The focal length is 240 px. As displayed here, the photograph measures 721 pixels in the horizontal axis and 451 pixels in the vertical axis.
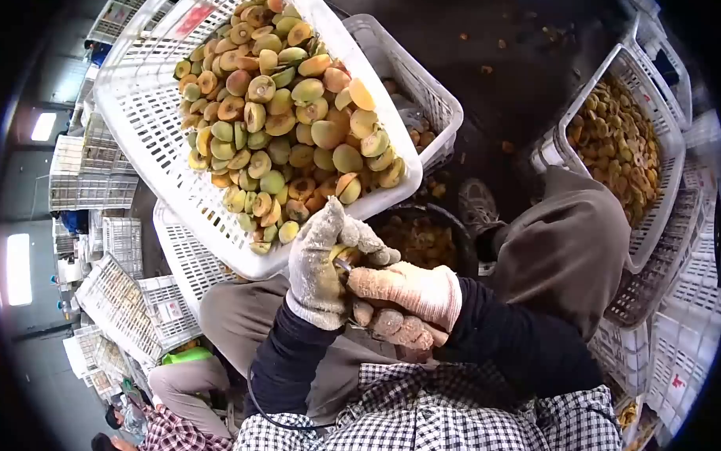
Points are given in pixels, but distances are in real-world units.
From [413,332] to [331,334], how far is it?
88mm

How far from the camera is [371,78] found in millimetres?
258

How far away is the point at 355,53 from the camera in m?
0.234

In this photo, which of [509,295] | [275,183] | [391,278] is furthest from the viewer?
[275,183]

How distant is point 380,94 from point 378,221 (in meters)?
0.367

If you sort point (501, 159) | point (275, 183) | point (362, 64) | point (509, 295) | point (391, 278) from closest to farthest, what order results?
point (391, 278), point (362, 64), point (509, 295), point (275, 183), point (501, 159)

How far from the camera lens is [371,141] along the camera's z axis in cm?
33.1

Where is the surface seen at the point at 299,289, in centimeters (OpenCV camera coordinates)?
(-5.8, 6.0, 21.9)

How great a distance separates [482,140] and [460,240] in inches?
12.70

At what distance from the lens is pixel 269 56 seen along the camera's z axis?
29.6 cm

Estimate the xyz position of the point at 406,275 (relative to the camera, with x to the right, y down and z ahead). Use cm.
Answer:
(4.2, 4.5, 21.2)

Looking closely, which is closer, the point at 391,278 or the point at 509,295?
the point at 391,278

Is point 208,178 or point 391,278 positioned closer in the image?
point 391,278

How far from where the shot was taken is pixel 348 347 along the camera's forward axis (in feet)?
1.391

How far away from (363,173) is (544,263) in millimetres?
293

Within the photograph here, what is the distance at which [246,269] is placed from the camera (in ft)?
1.306

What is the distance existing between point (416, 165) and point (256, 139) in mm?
264

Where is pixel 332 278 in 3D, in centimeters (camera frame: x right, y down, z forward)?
(-2.6, 4.9, 22.2)

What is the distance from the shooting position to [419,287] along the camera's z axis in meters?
0.204

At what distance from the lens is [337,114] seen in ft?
1.137

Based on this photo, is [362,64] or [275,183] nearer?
[362,64]

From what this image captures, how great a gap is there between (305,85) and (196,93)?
25.7 cm

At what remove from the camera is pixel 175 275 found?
0.616m
